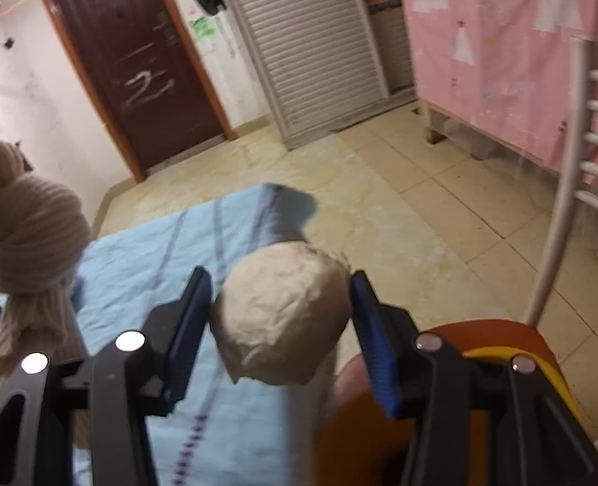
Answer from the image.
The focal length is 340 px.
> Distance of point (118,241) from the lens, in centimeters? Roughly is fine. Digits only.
36
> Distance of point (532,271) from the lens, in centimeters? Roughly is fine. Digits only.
94
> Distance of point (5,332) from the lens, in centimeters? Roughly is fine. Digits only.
11
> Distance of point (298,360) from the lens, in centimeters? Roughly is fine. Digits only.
9
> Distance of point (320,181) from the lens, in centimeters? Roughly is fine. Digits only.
171
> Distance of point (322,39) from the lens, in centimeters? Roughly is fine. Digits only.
169
